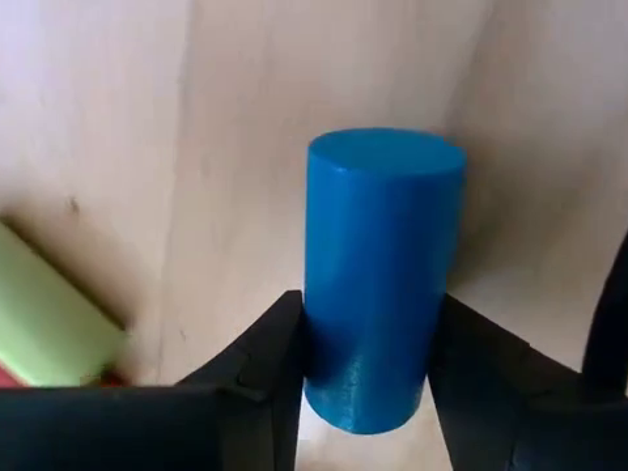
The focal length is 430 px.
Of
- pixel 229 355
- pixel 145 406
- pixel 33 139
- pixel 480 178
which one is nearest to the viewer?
pixel 145 406

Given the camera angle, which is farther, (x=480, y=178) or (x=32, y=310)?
(x=32, y=310)

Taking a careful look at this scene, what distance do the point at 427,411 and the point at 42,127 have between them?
14.4 cm

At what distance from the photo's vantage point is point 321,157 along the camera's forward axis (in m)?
0.075

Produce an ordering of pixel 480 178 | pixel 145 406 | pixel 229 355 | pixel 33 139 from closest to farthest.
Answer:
pixel 145 406 < pixel 229 355 < pixel 480 178 < pixel 33 139

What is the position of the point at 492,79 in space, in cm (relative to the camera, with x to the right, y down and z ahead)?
(3.7, -3.2, 8.7)

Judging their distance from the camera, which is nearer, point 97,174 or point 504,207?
point 504,207

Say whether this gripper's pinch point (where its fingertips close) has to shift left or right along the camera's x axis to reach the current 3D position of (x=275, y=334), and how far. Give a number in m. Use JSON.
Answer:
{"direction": "left", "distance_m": 0.017}

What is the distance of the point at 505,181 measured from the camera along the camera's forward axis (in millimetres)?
95

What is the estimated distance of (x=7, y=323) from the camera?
5.05 inches

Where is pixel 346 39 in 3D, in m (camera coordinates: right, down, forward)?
(0.007, -0.042, 0.091)

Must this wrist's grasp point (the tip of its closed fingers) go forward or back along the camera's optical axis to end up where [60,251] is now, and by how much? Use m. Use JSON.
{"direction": "forward", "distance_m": 0.032}

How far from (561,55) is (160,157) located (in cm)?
9.7

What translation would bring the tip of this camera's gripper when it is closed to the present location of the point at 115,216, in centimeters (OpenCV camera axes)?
(-7.0, -2.6, 1.9)

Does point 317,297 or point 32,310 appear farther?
point 32,310

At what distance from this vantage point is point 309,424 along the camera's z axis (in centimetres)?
15.1

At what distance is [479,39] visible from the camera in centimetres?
8.4

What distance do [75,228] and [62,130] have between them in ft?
0.106

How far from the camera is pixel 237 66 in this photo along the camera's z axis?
0.099m

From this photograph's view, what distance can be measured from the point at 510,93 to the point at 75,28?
0.341ft

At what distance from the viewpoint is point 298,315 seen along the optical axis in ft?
0.296

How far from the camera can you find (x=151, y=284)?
0.138 meters

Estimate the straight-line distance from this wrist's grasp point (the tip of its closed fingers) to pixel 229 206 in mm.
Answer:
44

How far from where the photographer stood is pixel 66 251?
0.141 m

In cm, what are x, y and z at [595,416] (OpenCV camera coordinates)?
(3.1, 2.0, 4.5)

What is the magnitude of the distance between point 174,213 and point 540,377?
0.326 ft
